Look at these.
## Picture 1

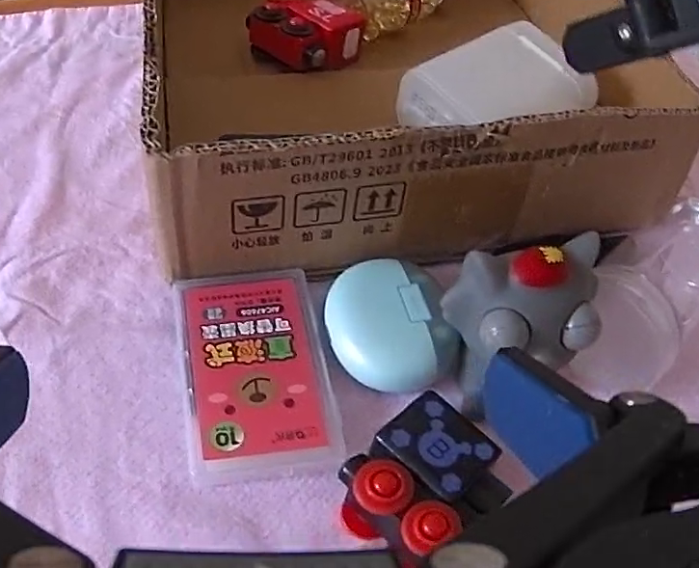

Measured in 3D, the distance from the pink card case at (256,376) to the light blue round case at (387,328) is five centimetres.
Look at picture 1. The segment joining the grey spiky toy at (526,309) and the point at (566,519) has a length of seventeen centimetres.
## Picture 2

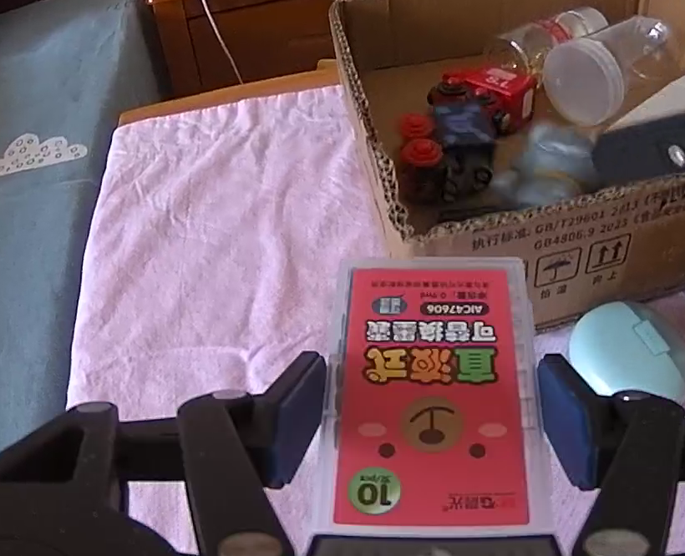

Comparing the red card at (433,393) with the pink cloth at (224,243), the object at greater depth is the pink cloth.
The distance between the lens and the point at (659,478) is seven centimetres.
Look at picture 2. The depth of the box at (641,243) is twenty-five centimetres.
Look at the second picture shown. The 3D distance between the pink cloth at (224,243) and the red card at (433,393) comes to twenty-two centimetres.
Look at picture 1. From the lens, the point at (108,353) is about twenty-seven centimetres away.
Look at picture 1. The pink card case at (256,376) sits twenty-seven centimetres from the camera.
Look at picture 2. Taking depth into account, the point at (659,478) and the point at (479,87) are thirty-two centimetres apart.
